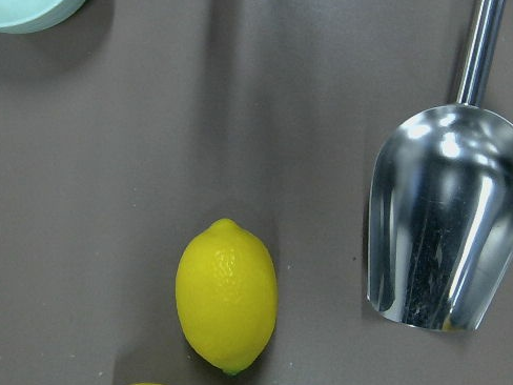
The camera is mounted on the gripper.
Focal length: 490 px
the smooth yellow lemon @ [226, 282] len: 0.092 m
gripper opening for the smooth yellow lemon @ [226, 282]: 0.061 m
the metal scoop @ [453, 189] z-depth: 0.311 m
